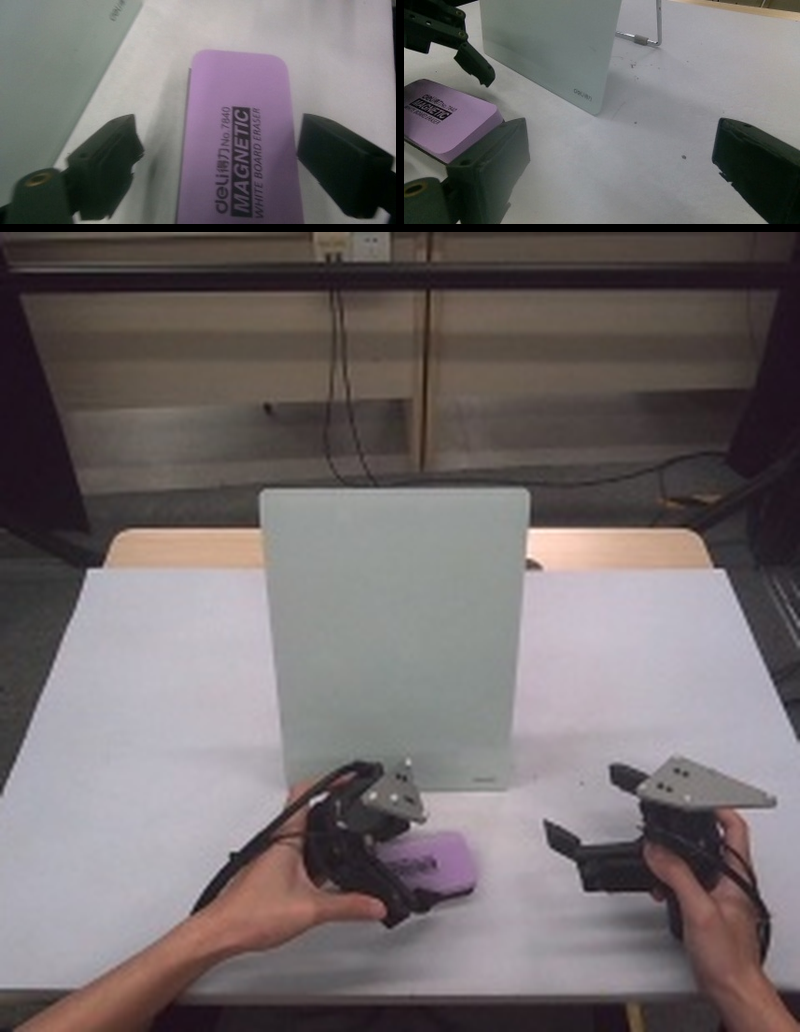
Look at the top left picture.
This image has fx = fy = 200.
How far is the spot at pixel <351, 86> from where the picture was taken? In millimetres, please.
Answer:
approximately 136 mm
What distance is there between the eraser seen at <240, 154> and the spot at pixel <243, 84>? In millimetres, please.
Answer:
approximately 35 mm
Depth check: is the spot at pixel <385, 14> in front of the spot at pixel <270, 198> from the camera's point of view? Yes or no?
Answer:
no
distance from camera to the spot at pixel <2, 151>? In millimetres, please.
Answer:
approximately 88 mm
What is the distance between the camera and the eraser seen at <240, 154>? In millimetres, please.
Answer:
approximately 88 mm
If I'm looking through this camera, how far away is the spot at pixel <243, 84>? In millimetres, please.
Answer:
approximately 101 mm
